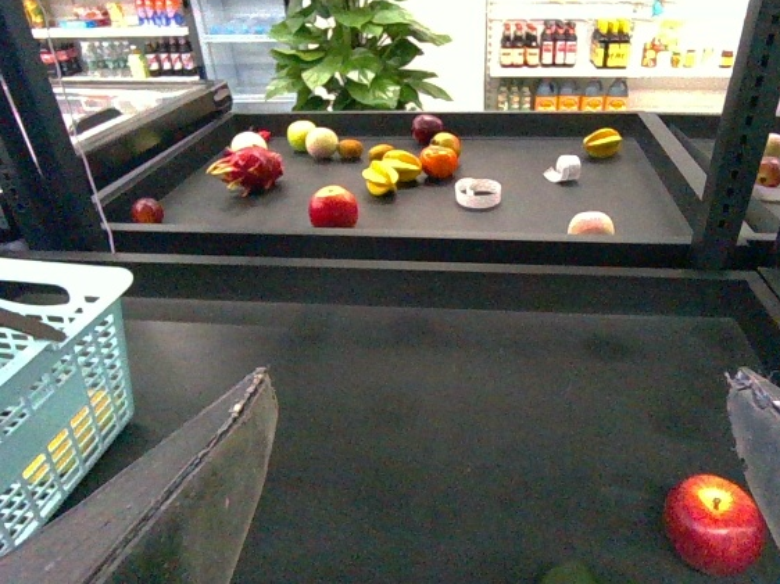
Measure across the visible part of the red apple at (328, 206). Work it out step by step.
Real size ≈ 9.2 cm
Edges: (308, 206), (357, 206)
Size in the image = 357 − 308 = 49 px
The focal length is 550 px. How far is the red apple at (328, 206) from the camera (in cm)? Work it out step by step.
Depth = focal length × real size / size in the image = 550 × 9.2 / 49 = 103.3 cm
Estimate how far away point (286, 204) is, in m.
1.196
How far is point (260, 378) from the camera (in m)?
0.098
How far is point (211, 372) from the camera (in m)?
0.736
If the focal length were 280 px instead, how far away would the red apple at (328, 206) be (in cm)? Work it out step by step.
Depth = focal length × real size / size in the image = 280 × 9.2 / 49 = 52.6 cm
